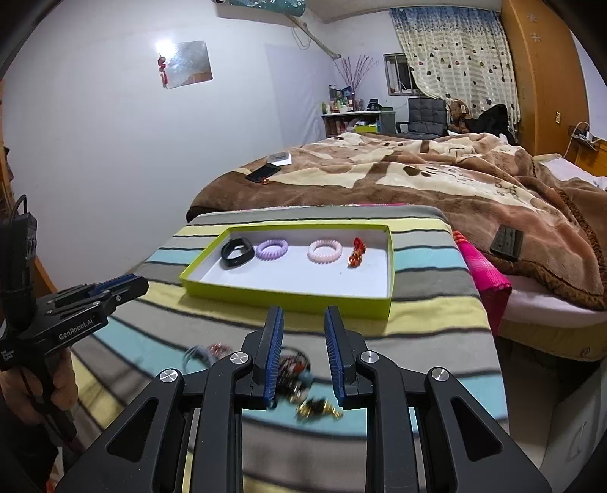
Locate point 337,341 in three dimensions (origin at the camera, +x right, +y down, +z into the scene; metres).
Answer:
(0.014, 0.035, 0.088)

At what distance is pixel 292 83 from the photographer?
189.7 centimetres

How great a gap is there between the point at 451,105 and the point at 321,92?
57.52 inches

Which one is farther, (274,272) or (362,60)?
(362,60)

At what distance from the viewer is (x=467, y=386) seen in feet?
0.465

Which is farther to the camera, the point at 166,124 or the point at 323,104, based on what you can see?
the point at 323,104

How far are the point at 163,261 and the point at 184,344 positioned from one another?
0.240 m

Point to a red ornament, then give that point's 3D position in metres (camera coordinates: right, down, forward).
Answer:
(357, 252), at (0.076, -0.003, 0.315)

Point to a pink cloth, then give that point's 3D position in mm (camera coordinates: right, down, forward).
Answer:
[482,273], at (341, 36, 344)

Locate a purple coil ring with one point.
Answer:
(272, 249)

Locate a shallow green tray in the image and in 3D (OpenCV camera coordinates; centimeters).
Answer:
(288, 300), at (-1.4, 4.9, 25.0)

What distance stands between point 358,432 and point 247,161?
6.565ft

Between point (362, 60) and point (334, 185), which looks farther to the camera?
point (362, 60)

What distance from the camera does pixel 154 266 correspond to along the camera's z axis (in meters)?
0.405

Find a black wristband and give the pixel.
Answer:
[237,253]

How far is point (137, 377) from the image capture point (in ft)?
0.646

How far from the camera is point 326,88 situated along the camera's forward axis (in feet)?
7.415

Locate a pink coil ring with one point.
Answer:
(325, 251)

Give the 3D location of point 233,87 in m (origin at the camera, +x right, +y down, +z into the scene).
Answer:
(-0.556, -1.362, 1.480)

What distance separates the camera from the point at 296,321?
24.9 centimetres

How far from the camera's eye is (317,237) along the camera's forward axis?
36.7 cm

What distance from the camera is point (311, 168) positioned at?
0.944 meters
